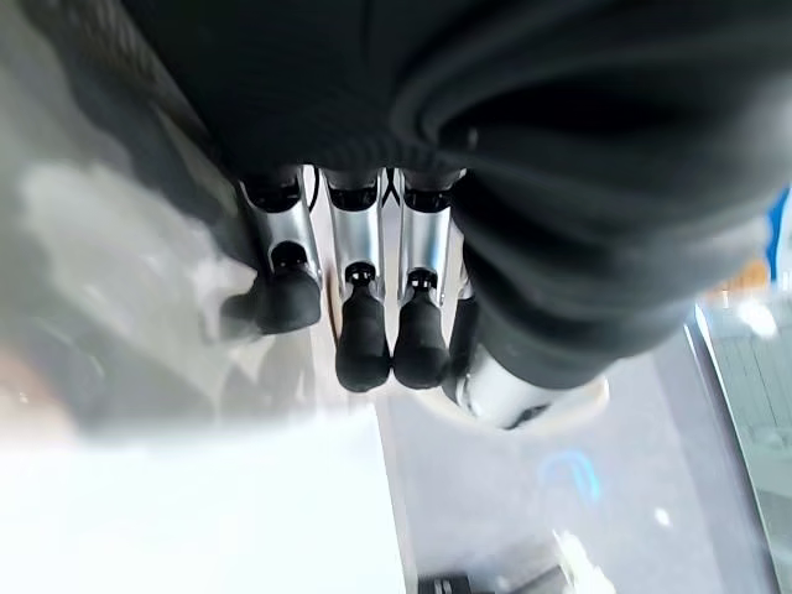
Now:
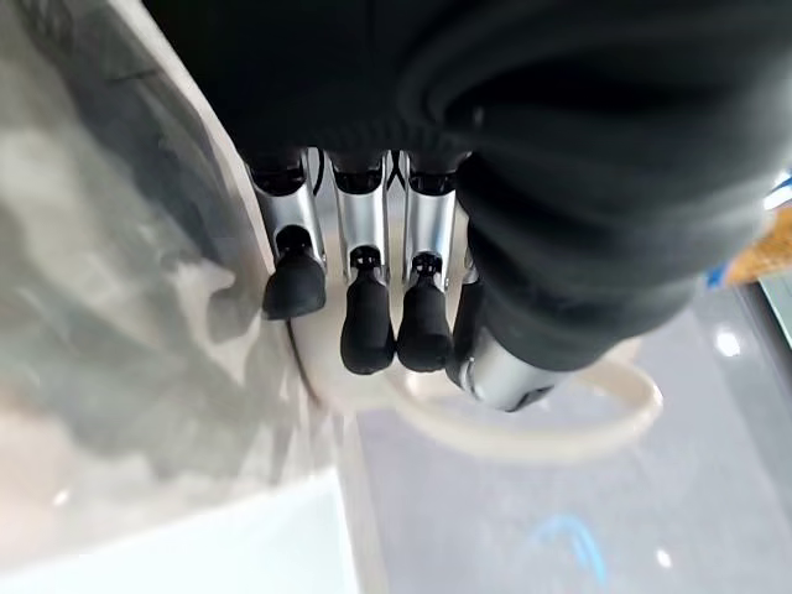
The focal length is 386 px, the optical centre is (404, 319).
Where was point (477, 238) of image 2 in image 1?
on the gripper
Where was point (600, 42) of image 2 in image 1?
on the gripper
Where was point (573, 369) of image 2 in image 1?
on the gripper
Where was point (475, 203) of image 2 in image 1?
on the gripper
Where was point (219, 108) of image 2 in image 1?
on the gripper
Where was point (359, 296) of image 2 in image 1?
moved
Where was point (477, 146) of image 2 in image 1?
on the gripper
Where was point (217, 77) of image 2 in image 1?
on the gripper
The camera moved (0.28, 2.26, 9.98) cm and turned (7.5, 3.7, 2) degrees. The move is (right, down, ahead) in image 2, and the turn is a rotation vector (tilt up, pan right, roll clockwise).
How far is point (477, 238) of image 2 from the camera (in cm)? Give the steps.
Same point in image 1: it moves with the camera, so can't triangulate
Depth by eye ≈ 8.0 cm
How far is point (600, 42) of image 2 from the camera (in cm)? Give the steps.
Same point in image 1: it moves with the camera, so can't triangulate
Depth by eye ≈ 4.4 cm
